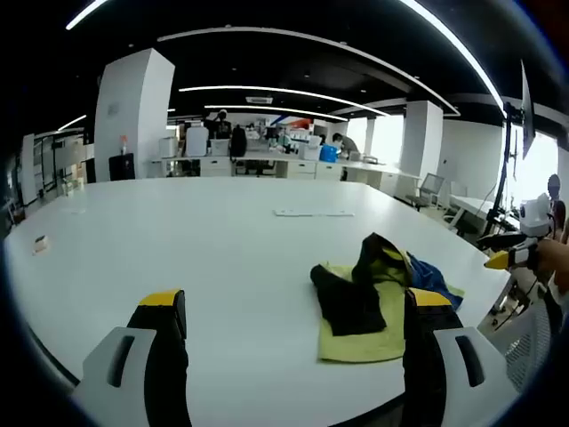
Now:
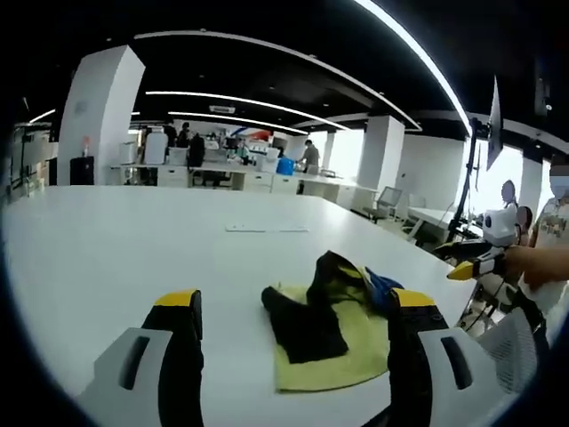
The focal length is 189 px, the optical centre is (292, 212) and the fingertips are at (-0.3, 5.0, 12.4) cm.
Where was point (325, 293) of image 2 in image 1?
[369, 273]
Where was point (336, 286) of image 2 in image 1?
[379, 266]
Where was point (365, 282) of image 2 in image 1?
[406, 264]
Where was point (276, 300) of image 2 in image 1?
[325, 277]
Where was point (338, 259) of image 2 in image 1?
[382, 241]
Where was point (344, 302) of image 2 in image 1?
[385, 282]
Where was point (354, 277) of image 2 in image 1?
[396, 259]
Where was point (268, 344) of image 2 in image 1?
[315, 317]
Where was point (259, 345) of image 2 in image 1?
[305, 318]
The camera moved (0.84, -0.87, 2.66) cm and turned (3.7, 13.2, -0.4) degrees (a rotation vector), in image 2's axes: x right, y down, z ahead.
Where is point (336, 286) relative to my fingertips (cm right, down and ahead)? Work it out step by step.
Same point in image 1: (379, 266)
Lens distortion: too large to triangulate
Estimated depth ≈ 32.9 cm
Right of the camera ≈ 8.3 cm
Down from the camera ≈ 13.9 cm
From the fingertips = (right, down, depth) − fingertips = (8.3, 13.9, 32.9) − (-0.3, 5.0, 12.4) = (8.6, 8.9, 20.5) cm
Between the fingers? no
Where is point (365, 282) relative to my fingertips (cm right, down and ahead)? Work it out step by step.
Same point in image 1: (406, 264)
Lens distortion: too large to triangulate
Estimated depth ≈ 31.4 cm
Right of the camera ≈ 13.6 cm
Down from the camera ≈ 13.0 cm
From the fingertips = (right, down, depth) − fingertips = (13.6, 13.0, 31.4) − (-0.3, 5.0, 12.4) = (13.9, 8.0, 19.0) cm
Between the fingers? no
